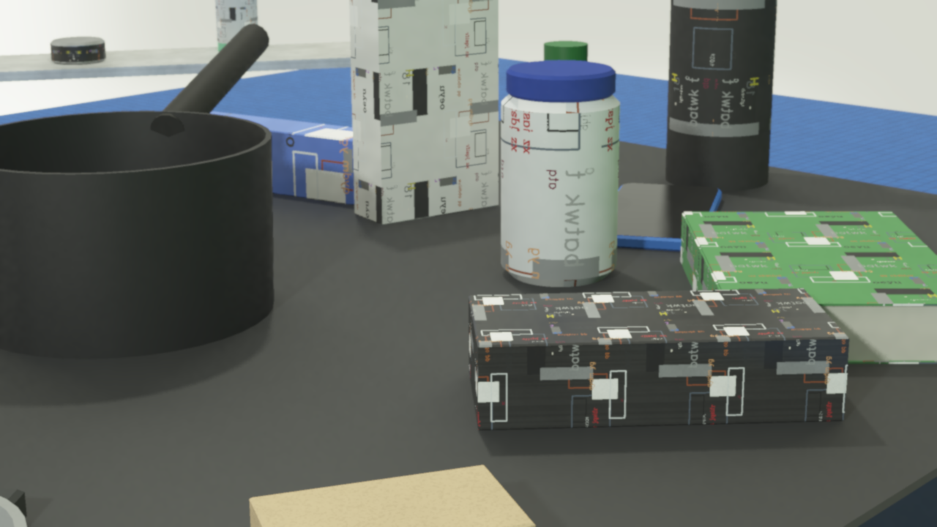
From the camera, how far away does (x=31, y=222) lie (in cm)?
74.4

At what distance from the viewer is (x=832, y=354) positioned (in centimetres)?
66.8

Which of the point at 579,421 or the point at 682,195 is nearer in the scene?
the point at 579,421

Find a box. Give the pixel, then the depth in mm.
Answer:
(654, 359), 664 mm

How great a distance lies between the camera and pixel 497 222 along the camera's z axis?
3.340 ft

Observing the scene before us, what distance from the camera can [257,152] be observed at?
2.599ft

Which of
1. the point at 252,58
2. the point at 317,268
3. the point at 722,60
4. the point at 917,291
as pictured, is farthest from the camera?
the point at 722,60

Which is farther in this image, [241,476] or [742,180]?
[742,180]

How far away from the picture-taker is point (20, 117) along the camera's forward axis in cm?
543.4

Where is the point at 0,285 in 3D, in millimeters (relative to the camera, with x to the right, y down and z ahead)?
(-234, 11, 764)

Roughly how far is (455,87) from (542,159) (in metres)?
0.186

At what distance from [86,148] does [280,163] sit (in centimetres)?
21.9

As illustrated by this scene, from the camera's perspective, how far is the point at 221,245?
776 millimetres

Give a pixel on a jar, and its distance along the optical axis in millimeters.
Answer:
[559, 172], 852 millimeters

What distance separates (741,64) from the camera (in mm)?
1077

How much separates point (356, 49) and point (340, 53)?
1503 millimetres

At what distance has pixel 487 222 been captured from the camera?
40.16 inches

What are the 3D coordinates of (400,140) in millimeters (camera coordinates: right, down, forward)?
(-45, -81, 1006)

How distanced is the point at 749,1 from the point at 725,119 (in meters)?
0.084
